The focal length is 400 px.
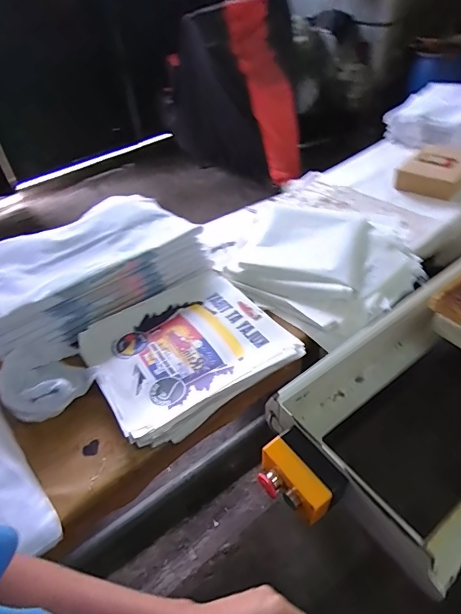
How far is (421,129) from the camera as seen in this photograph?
1744mm

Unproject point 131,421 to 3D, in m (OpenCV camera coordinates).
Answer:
(-0.192, 0.222, 0.767)

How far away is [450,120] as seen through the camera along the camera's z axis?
5.492 ft

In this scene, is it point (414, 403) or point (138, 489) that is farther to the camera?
point (414, 403)

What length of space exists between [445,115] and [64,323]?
171.4 cm

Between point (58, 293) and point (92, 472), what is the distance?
1.332 feet

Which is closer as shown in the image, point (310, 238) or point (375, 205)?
point (310, 238)

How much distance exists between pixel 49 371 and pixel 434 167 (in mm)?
1445

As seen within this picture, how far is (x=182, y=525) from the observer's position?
1.359m

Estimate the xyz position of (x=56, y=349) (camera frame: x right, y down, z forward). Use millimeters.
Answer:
(-418, 103, 956)

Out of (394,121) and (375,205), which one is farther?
(394,121)

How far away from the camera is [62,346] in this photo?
0.961 meters

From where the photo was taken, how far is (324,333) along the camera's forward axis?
0.942 metres

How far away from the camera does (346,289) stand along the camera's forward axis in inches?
37.90

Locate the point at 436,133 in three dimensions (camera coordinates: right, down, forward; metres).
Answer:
(0.895, -0.756, 1.725)

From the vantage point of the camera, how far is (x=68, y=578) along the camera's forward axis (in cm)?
36.4

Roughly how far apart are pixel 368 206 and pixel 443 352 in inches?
23.66

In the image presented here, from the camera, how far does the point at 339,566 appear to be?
1.161 metres

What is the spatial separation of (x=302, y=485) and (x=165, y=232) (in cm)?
72.3

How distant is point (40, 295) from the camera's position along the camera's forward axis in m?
0.910

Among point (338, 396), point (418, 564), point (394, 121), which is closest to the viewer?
point (418, 564)

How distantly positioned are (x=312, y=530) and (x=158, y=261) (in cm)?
92.6

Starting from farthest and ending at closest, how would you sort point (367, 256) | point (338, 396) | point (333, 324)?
point (367, 256) > point (333, 324) > point (338, 396)
